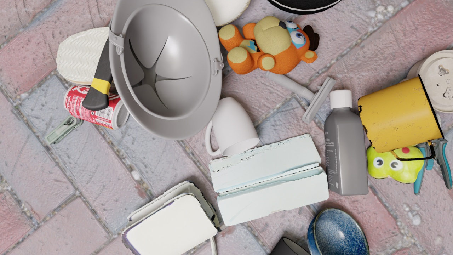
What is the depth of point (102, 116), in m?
0.574
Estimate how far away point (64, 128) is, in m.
0.620
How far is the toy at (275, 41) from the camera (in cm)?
56.3
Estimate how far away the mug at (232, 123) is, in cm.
59.0
